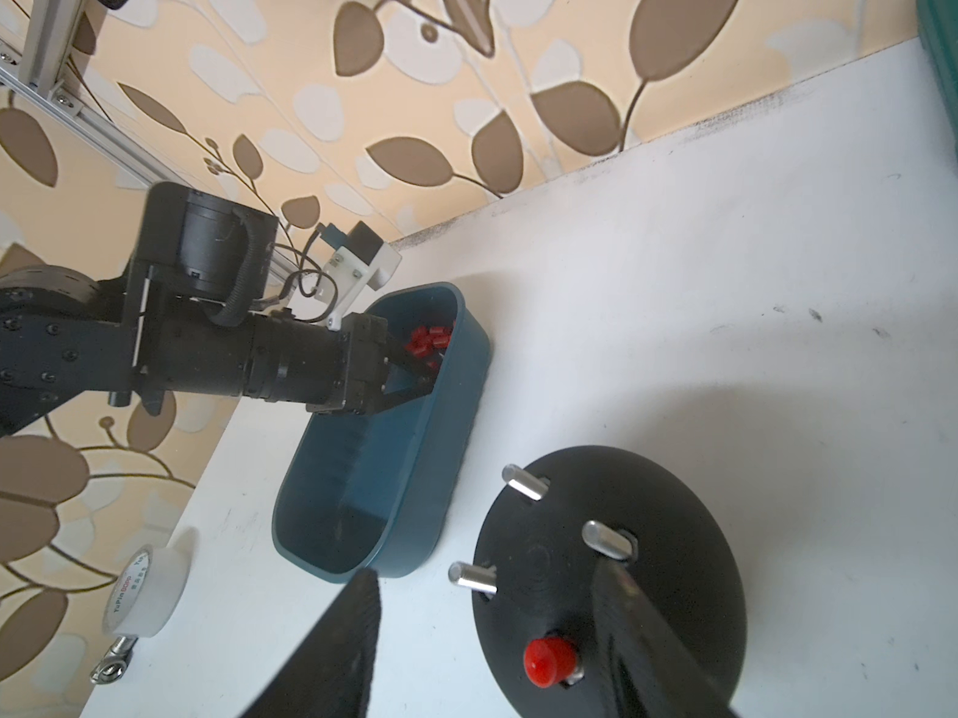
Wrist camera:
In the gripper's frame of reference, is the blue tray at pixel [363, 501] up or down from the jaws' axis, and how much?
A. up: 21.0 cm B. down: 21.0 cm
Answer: B. down: 21.0 cm
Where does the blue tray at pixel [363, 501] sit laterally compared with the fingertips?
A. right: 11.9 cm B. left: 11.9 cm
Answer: B. left: 11.9 cm
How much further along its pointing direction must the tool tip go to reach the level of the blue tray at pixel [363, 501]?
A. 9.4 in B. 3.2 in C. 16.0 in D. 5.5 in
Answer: A. 9.4 in
